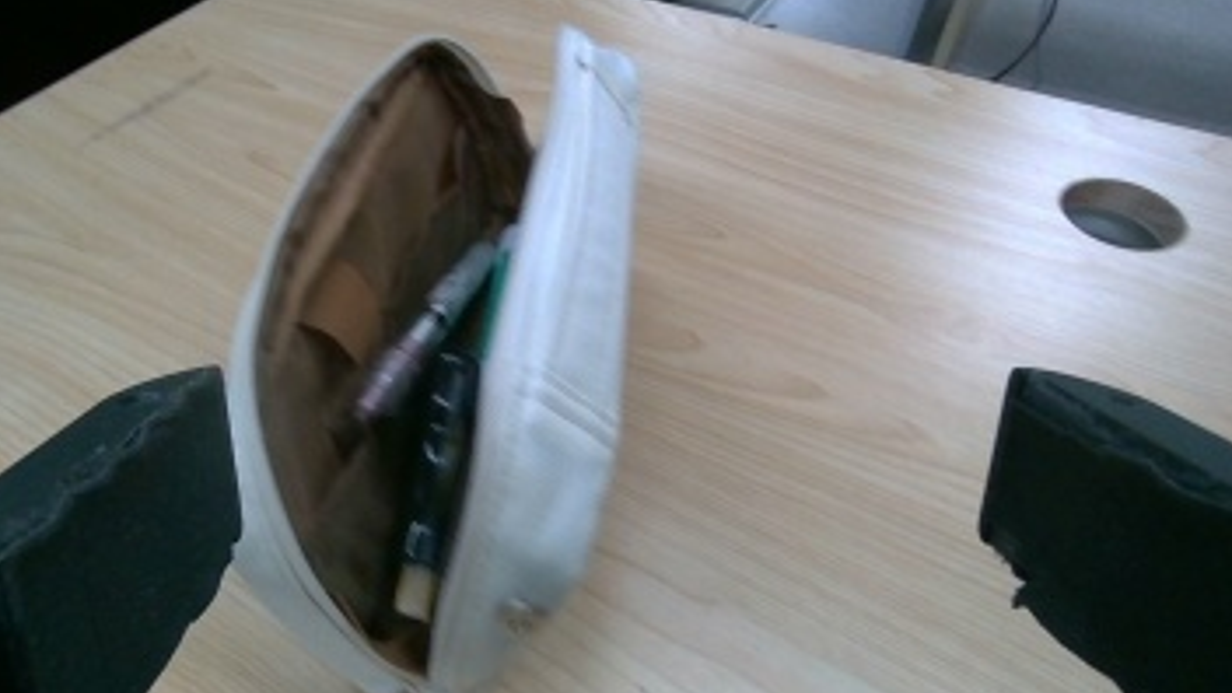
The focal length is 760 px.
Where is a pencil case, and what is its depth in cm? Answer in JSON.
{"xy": [425, 176], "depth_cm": 26.8}
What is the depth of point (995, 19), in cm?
160.5
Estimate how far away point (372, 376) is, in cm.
21.2
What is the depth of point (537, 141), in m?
0.393
